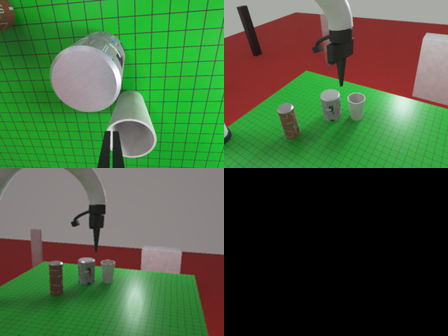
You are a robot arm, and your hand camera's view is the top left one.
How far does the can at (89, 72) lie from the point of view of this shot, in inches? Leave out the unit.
5.9
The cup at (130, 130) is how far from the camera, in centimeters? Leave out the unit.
25.4
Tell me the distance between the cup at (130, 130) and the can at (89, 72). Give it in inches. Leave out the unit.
5.7
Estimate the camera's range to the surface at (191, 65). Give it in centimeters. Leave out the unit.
24.7
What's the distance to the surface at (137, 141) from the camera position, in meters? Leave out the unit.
0.233
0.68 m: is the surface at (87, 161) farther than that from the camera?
No
